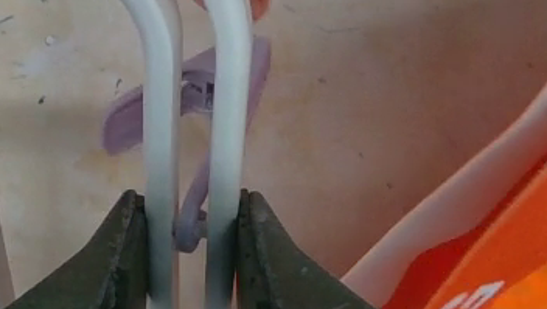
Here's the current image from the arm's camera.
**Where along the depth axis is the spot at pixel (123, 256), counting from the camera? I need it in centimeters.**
Around 10.6 cm

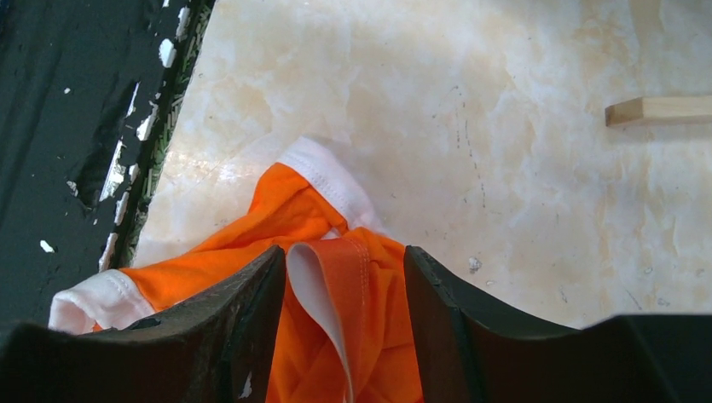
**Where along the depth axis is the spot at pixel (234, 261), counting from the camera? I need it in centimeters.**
Around 14.7 cm

